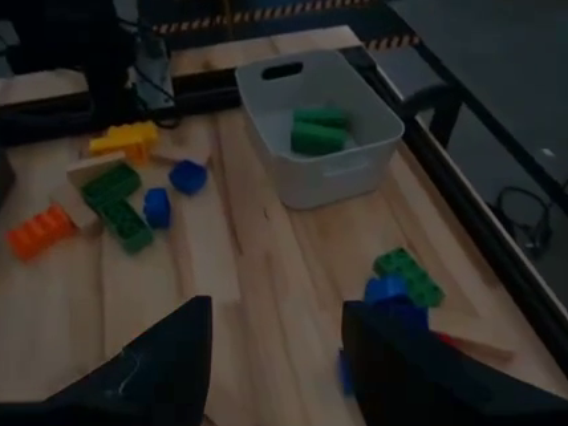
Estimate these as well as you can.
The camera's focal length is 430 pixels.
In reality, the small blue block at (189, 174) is 0.040 meters wide.
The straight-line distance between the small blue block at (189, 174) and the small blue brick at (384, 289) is 0.254 meters.
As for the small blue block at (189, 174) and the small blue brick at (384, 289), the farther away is the small blue block.
